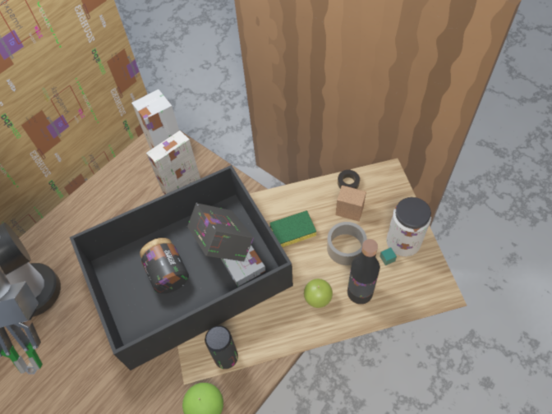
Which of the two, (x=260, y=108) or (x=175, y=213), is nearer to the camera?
(x=175, y=213)

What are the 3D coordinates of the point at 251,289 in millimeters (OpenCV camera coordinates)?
(-52, 176, 1155)

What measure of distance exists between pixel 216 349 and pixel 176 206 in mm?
398

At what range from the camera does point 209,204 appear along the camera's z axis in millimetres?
1368

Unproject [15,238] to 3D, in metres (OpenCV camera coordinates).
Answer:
(-0.534, 0.065, 1.124)

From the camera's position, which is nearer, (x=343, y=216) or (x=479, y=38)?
(x=479, y=38)

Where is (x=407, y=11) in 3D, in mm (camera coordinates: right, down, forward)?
(284, -422, 1156)

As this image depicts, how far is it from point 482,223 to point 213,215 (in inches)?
47.95

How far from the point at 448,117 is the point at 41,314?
1059 millimetres

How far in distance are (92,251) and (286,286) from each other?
0.464 metres

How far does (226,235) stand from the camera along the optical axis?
1168 millimetres

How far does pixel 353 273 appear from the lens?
111.7cm

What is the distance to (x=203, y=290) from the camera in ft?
4.128

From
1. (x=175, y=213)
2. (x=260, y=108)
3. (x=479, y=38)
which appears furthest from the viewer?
(x=260, y=108)

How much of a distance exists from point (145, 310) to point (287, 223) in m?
0.386

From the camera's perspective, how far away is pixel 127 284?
4.183 ft

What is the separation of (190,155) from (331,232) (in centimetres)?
39.2

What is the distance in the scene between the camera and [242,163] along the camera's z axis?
7.294 feet

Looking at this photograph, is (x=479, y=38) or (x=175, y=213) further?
(x=175, y=213)

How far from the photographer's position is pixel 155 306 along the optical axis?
124.3 cm

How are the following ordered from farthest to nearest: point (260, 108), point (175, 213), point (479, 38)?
point (260, 108), point (175, 213), point (479, 38)

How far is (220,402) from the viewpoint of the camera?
3.531 ft

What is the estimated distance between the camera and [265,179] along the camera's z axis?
217.5 centimetres
